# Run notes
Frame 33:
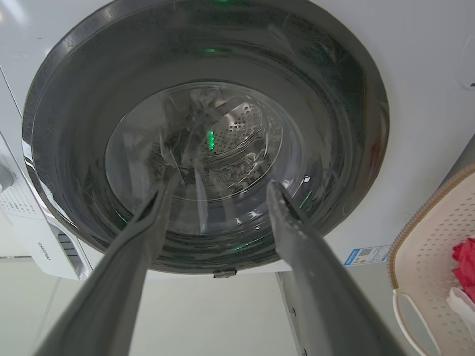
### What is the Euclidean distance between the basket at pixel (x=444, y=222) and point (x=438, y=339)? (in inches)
about 7.6 inches

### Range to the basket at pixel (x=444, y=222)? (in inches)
about 16.1 inches

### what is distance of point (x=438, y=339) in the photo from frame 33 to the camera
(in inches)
about 16.3 inches

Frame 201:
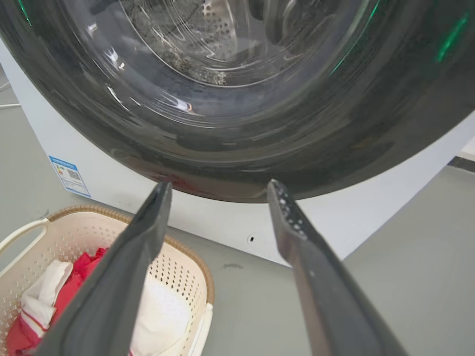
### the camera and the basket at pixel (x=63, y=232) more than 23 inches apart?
no

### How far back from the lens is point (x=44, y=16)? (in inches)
about 9.9 inches

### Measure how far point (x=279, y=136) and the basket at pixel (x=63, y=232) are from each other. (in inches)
about 15.8 inches

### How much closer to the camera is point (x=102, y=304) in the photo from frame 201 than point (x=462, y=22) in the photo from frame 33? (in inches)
10.3 inches

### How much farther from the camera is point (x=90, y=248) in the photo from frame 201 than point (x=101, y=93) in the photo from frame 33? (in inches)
8.1 inches

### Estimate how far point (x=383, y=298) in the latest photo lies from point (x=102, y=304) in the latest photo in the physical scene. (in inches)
about 24.1 inches

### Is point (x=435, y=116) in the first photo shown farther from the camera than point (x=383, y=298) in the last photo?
no

